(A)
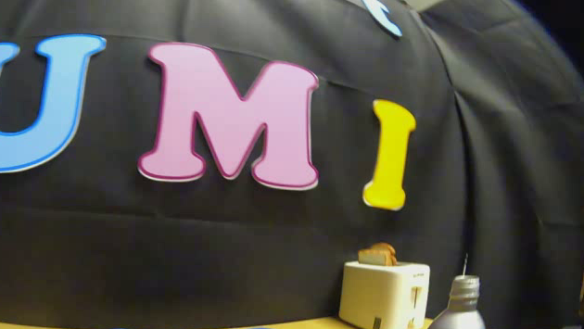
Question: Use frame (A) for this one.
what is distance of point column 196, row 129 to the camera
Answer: 52.2 centimeters.

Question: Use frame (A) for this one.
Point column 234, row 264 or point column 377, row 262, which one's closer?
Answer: Point column 234, row 264.

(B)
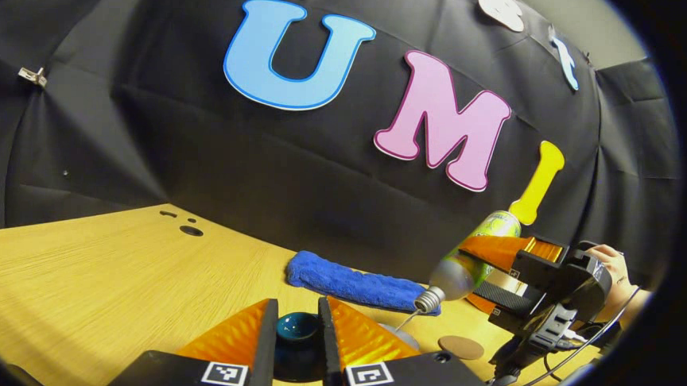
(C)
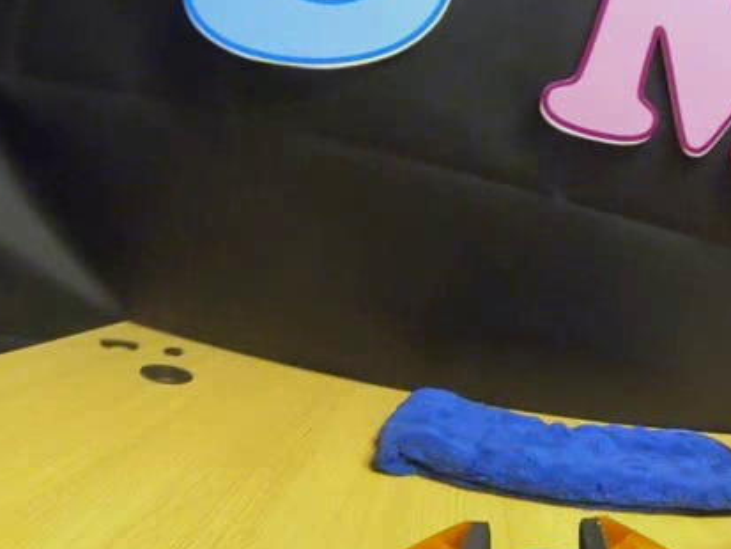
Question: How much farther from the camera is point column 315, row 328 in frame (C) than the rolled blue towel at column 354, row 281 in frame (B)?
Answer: 12.7 centimeters.

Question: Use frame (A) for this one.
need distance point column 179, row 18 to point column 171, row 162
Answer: 41.2 centimeters.

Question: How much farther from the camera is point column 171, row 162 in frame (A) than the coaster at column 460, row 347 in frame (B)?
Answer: 16.5 centimeters.

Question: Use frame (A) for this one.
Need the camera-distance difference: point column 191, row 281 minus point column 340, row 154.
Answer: -19.3 centimeters.

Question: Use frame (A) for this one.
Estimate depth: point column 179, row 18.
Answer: 59.1 centimeters.

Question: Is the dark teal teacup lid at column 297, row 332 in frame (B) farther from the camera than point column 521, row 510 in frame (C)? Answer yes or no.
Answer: No.

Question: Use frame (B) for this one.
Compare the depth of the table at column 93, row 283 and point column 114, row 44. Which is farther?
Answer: Point column 114, row 44.

